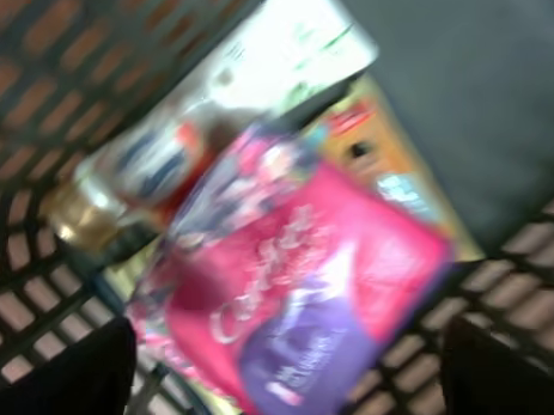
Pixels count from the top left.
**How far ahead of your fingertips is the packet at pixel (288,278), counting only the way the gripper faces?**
About 74mm.

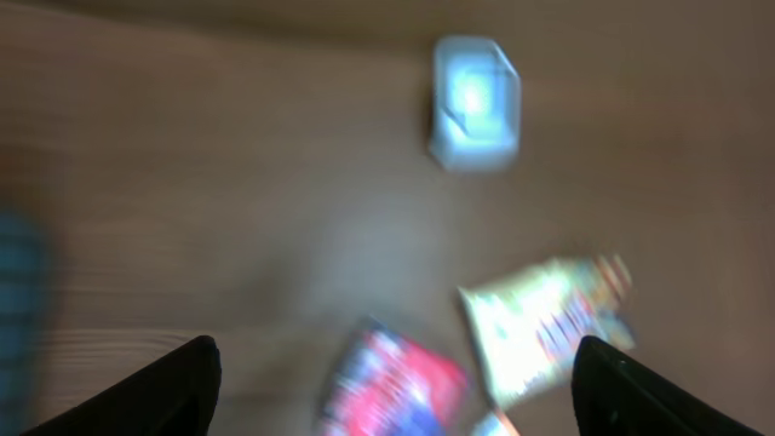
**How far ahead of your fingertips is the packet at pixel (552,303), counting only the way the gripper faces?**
About 308mm.

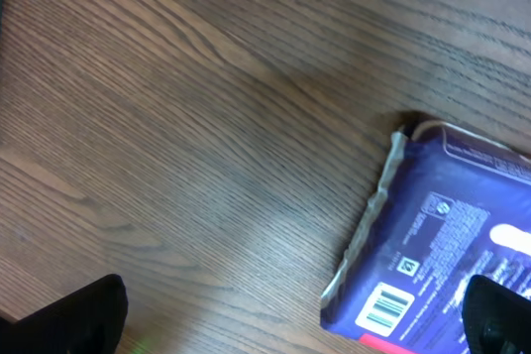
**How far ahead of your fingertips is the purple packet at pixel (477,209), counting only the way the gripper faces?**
About 47mm.

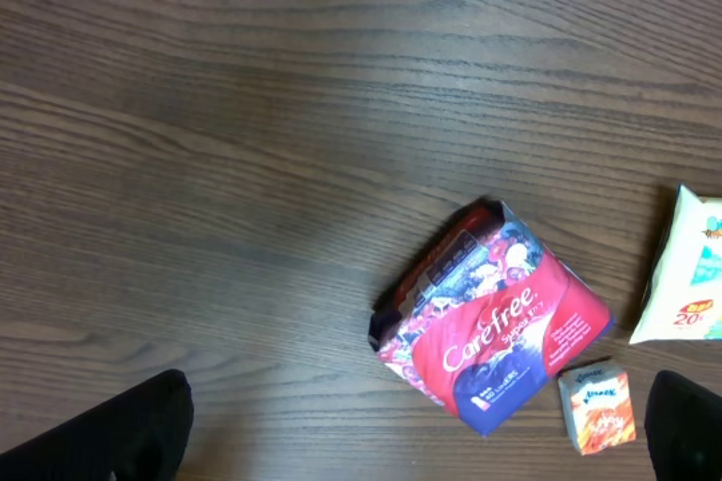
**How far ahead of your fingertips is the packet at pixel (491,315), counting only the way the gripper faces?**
About 152mm.

